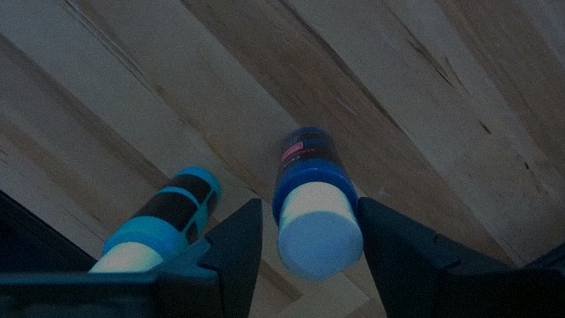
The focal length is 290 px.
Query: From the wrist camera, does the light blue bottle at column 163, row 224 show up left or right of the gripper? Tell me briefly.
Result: Should be left.
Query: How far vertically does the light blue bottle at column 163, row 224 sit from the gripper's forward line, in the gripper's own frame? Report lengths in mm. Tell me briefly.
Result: Approximately 15 mm down.
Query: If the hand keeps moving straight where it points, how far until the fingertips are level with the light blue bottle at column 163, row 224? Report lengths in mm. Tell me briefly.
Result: About 12 mm.
